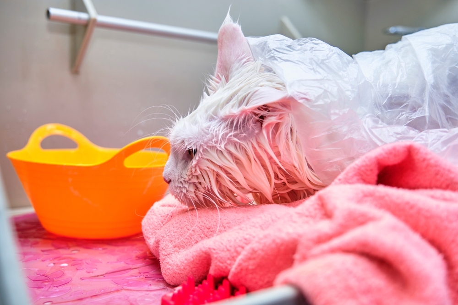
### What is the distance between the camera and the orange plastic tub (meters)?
0.541

